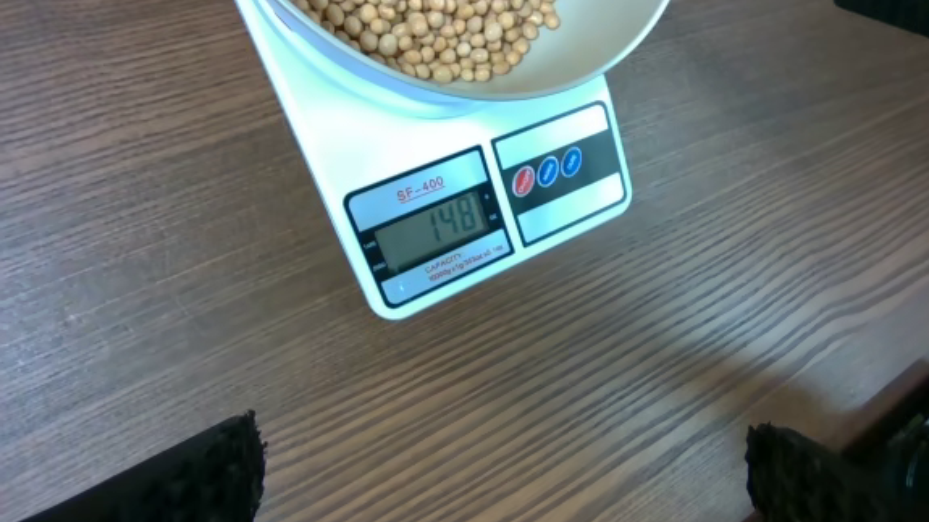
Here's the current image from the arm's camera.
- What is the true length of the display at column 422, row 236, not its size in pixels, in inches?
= 2.0
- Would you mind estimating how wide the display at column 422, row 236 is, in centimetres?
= 2.0
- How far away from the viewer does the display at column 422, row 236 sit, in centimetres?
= 24.0
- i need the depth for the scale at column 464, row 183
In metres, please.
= 0.244
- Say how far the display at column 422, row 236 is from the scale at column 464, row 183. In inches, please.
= 1.2
